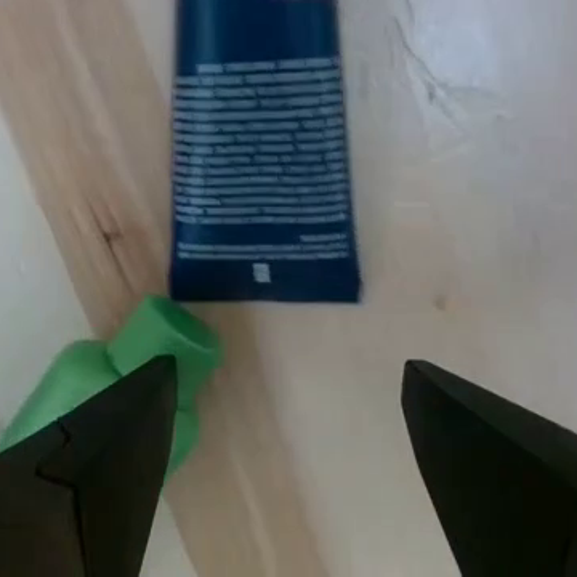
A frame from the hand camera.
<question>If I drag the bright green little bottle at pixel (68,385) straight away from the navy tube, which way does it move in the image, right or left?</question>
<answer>left</answer>
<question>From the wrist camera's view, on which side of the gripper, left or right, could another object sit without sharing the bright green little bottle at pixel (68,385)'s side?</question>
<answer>right</answer>
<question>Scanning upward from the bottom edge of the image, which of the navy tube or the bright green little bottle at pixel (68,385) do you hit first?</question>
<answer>the bright green little bottle</answer>
